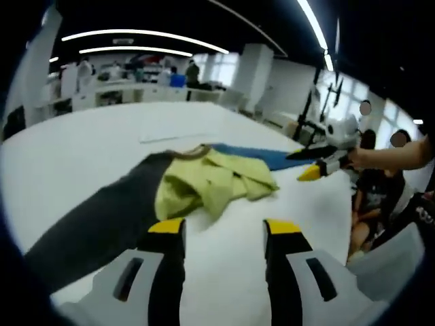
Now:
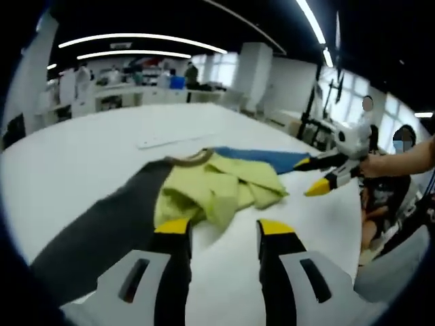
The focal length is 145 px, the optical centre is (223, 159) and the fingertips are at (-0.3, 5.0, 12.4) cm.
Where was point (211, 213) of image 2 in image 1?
[207, 201]
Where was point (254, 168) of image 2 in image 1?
[248, 164]
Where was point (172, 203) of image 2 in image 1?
[173, 190]
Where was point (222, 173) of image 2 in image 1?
[219, 167]
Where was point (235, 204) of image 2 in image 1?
[229, 194]
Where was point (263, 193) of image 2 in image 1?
[255, 186]
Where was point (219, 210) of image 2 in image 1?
[215, 198]
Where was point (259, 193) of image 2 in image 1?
[251, 186]
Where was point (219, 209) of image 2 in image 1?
[215, 198]
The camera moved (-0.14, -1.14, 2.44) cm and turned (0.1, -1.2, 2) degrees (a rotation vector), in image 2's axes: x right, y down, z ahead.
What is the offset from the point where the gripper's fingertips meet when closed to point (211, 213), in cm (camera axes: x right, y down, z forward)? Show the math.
Match in image 1: (207, 201)
Lens distortion: too large to triangulate
Depth ~ 18.8 cm
Right of the camera ~ -1.6 cm
Down from the camera ~ 7.2 cm
From the fingertips = (right, down, depth) - fingertips = (-1.6, 7.2, 18.8) - (-0.3, 5.0, 12.4) = (-1.3, 2.2, 6.4) cm
Would closing now pinch that exact spot? no
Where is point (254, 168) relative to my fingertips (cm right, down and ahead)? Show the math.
Match in image 1: (248, 164)
Lens distortion: small
Corrected for the turn = (248, 164) rotated by (-0.1, 1.2, -2) degrees = (251, 163)
Parallax in y = 163 - 168 = -5 px, too small to triangulate
Depth ~ 35.2 cm
Right of the camera ~ 7.7 cm
Down from the camera ~ 2.2 cm
From the fingertips = (right, down, depth) - fingertips = (7.7, 2.2, 35.2) - (-0.3, 5.0, 12.4) = (8.0, -2.8, 22.8) cm
Would closing now pinch that exact spot? no
